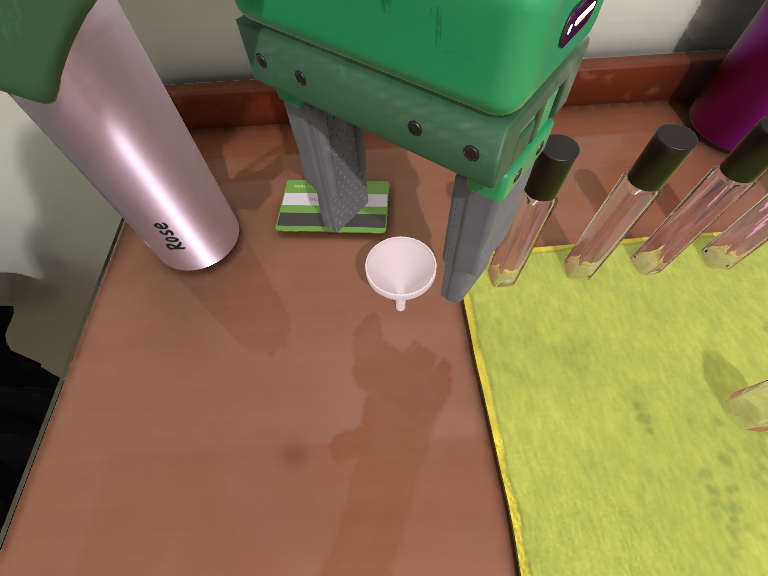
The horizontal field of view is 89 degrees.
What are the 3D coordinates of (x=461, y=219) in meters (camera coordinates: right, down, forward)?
(0.027, -0.024, 0.137)

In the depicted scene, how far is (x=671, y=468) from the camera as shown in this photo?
0.206 m

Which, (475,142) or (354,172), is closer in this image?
(475,142)

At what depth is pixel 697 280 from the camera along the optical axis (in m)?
0.263

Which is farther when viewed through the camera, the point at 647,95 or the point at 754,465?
the point at 647,95

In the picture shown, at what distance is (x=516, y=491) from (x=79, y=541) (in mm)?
230

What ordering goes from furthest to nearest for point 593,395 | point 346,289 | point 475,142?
point 346,289 > point 593,395 > point 475,142

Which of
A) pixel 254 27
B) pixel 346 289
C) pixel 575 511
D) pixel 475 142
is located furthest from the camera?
pixel 346 289

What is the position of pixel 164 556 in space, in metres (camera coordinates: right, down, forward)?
(-0.112, 0.137, 0.199)

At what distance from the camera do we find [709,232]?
290 millimetres

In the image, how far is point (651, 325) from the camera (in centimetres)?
24.8

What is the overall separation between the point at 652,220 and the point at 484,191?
0.823ft

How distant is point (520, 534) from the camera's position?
19.3cm

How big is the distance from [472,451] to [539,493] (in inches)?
1.50

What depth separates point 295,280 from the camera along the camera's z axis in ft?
0.923

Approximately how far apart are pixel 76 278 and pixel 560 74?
0.756m

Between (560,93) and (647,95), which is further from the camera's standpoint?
(647,95)

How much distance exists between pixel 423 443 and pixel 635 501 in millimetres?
110

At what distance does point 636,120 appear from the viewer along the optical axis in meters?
0.357

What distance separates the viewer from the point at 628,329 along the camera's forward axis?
0.811 ft

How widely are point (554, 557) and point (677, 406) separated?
11.1 centimetres

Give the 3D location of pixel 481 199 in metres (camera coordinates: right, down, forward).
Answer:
(0.031, -0.028, 0.124)

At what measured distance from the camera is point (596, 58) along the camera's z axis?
346 millimetres
